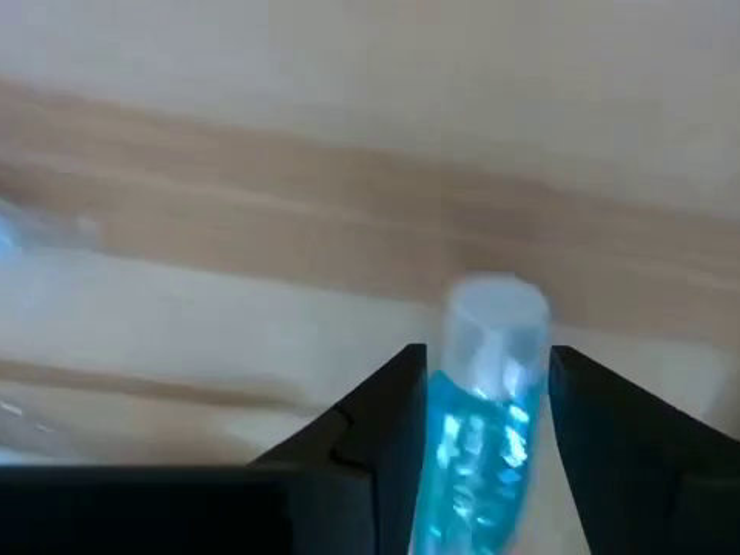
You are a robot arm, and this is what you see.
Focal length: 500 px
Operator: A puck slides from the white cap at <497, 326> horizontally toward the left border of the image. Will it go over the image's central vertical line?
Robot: yes
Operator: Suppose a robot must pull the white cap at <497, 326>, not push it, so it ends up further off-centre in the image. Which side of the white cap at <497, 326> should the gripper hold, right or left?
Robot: right
